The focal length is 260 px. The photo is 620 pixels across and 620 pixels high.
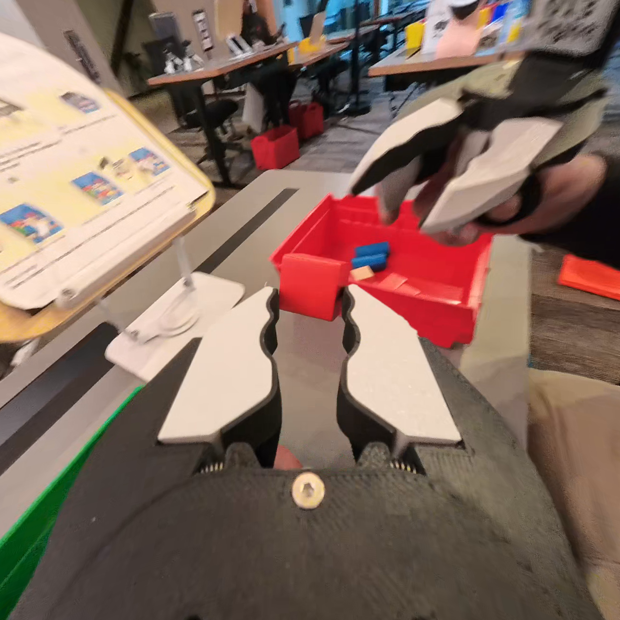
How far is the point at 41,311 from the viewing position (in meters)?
0.282

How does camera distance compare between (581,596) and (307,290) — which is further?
(307,290)

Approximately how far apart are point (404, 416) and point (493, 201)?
12.6 centimetres

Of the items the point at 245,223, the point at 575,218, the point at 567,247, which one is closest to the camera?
the point at 575,218

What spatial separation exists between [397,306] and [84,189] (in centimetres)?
43.0

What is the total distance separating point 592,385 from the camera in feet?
1.142

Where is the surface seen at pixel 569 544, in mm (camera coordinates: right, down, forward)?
(262, 236, 262)

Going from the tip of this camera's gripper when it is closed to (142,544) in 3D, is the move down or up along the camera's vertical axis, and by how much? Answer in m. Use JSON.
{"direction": "down", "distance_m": 0.049}

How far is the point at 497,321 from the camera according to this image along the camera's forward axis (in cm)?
38.4

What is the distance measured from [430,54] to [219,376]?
209.8 cm

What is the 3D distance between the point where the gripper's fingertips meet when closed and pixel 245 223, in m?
0.609

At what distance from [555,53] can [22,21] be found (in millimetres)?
5109

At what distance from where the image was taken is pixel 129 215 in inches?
13.87

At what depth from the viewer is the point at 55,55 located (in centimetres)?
446.0

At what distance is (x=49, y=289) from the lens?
0.288 metres

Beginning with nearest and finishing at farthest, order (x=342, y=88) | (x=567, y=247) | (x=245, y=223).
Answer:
(x=567, y=247), (x=245, y=223), (x=342, y=88)

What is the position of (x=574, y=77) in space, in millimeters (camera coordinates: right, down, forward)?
(154, -135, 151)

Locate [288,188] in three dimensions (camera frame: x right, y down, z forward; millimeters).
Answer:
(-64, -365, 782)

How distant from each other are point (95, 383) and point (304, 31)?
5016mm

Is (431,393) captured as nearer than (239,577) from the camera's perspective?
No

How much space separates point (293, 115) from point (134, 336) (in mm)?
3538

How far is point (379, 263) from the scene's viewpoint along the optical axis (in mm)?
469

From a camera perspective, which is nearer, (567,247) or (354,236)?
(567,247)

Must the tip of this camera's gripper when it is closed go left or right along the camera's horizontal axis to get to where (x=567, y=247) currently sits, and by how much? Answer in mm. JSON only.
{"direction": "right", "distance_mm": 242}

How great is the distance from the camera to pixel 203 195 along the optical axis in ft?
1.383

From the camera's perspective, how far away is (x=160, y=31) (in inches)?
103.64

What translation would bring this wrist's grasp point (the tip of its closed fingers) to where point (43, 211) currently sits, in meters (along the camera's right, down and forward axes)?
(-0.313, -0.105, 0.162)
